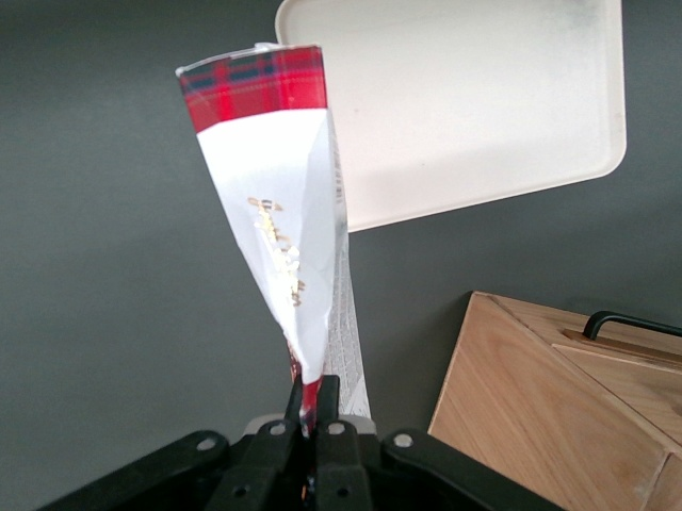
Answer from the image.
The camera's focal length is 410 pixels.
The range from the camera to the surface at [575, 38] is 46.4 centimetres.
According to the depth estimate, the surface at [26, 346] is 52.4 centimetres from the camera.
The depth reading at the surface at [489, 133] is 48.5 centimetres.
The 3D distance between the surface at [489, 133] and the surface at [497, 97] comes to 4.1 centimetres.
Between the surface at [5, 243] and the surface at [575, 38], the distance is 70.4 centimetres.
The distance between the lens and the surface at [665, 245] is 53.3 centimetres.
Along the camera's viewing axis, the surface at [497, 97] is 47.5 centimetres out.
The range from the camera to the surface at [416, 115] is 47.6 centimetres.
